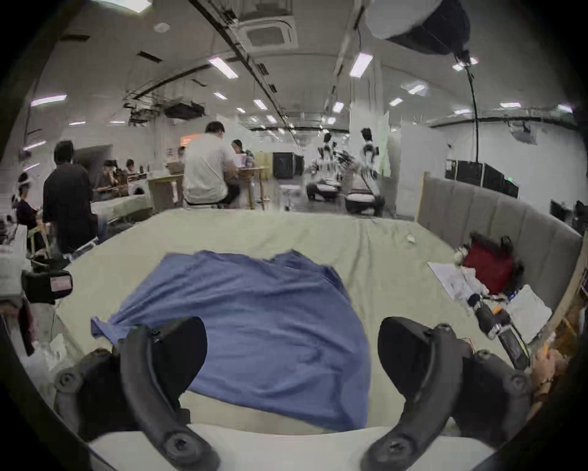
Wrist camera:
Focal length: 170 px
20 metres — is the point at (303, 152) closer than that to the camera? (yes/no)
Yes

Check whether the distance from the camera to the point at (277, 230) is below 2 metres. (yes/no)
Yes

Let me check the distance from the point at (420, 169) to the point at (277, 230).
3.06 metres

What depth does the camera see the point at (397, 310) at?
0.38 metres

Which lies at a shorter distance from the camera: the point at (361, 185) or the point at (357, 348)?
The point at (357, 348)

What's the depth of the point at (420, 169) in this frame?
2.44 metres

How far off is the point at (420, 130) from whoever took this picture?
2.16 metres

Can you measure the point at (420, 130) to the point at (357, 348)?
3.51 metres

